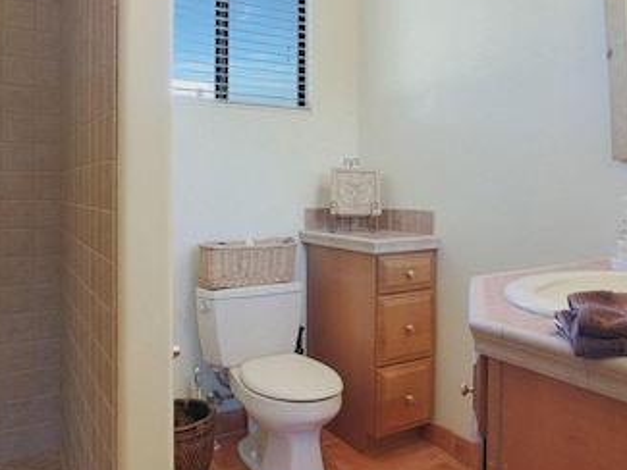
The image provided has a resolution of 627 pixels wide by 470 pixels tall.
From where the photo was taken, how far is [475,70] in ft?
6.61

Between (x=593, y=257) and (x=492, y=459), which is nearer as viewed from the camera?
(x=492, y=459)

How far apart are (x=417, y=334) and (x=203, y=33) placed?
166 cm

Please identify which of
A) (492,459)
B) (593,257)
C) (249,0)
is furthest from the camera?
(249,0)

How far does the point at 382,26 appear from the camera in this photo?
2.53 m

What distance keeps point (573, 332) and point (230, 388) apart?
189cm

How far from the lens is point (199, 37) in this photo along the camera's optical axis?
2411 millimetres

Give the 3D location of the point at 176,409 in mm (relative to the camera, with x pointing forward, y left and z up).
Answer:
(2263, 527, -690)

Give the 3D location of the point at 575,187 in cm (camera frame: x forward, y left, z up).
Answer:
(163, -88, 16)

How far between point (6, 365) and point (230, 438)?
0.95 meters

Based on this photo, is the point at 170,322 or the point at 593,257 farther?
the point at 593,257

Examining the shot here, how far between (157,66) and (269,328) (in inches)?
56.4

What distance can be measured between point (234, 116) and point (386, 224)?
89 centimetres

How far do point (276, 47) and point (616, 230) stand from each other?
1.79 metres

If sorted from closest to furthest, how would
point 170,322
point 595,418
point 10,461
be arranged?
point 595,418
point 170,322
point 10,461

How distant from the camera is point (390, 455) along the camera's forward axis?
2.24 m

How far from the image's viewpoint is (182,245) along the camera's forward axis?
7.84 ft

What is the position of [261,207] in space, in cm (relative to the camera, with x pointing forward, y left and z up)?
(253, 23, 14)

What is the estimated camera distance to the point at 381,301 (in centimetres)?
214

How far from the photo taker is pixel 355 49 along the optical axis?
107 inches

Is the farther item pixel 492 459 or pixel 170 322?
pixel 170 322

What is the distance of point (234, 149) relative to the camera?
2464 mm

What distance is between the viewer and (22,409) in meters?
2.09
